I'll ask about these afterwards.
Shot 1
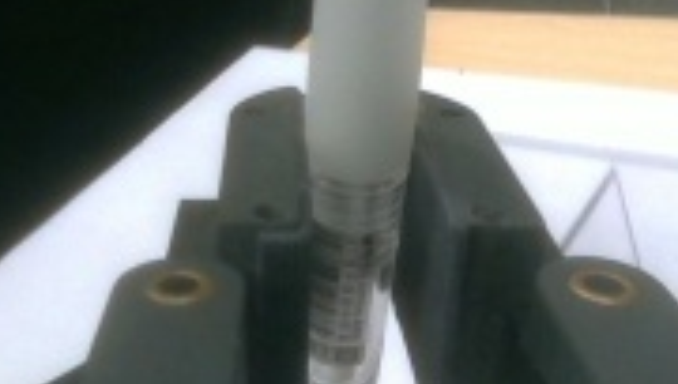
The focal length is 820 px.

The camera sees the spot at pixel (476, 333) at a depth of 8.1 centimetres.
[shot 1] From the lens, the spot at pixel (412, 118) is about 8.2 centimetres away.
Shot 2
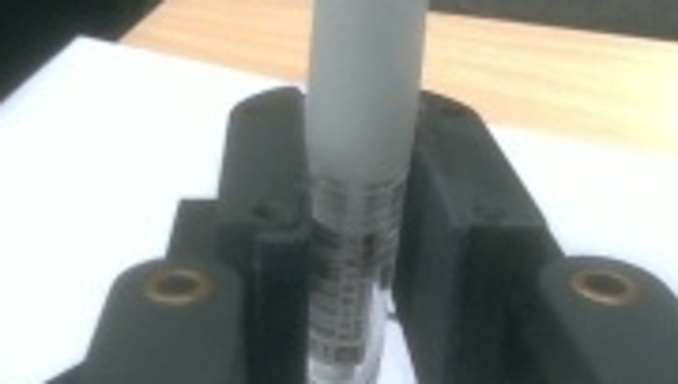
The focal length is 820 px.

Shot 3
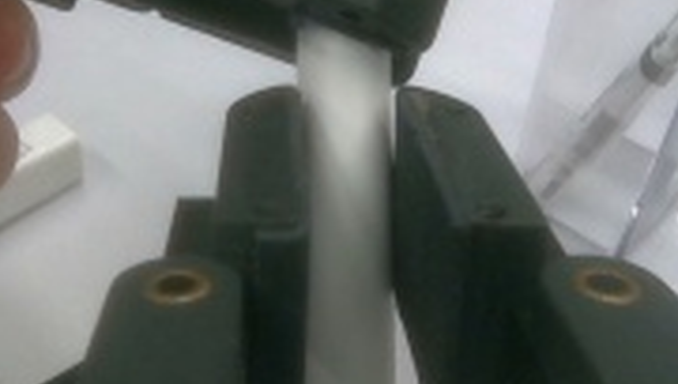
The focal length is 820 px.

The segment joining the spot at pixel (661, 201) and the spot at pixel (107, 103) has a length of 19.4 centimetres.
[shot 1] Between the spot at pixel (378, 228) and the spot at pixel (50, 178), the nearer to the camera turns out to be the spot at pixel (378, 228).
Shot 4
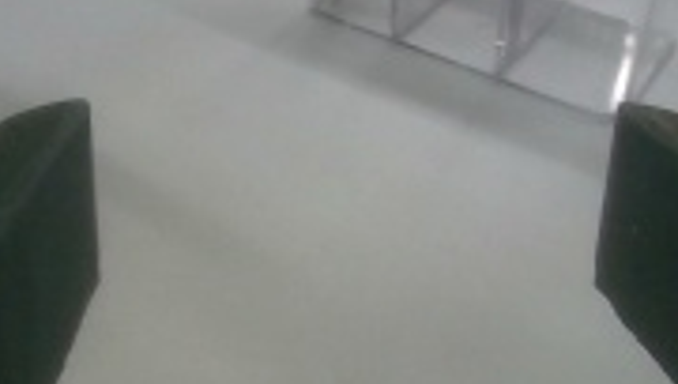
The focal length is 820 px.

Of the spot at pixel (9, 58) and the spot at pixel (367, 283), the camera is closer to the spot at pixel (367, 283).
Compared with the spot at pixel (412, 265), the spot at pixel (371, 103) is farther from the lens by 4.9 centimetres.
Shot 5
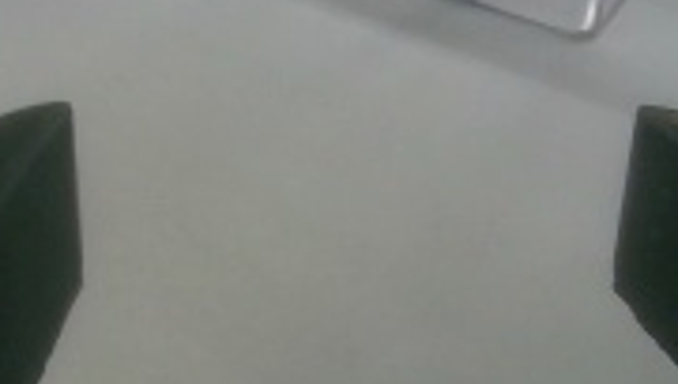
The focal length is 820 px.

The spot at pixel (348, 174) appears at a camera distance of 23.0 centimetres.
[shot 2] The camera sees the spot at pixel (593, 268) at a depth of 7.7 centimetres.
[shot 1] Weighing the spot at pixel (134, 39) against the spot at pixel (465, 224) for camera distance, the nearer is the spot at pixel (465, 224).
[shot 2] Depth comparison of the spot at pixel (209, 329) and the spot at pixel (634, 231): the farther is the spot at pixel (634, 231).
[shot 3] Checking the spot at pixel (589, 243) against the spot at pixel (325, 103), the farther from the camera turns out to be the spot at pixel (589, 243).
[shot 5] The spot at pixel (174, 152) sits 23.7 centimetres from the camera.
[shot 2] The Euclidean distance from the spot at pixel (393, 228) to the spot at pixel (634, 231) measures 24.8 centimetres.
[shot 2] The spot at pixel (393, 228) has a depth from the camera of 8.7 centimetres.
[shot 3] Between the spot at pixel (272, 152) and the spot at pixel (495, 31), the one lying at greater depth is the spot at pixel (495, 31).
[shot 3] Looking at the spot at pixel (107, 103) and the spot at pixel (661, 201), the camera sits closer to the spot at pixel (661, 201).
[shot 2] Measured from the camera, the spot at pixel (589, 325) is 6.9 centimetres away.
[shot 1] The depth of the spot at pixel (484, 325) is 8.1 centimetres.
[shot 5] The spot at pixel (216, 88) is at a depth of 25.6 centimetres.
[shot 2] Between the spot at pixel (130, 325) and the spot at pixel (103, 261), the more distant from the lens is the spot at pixel (103, 261).
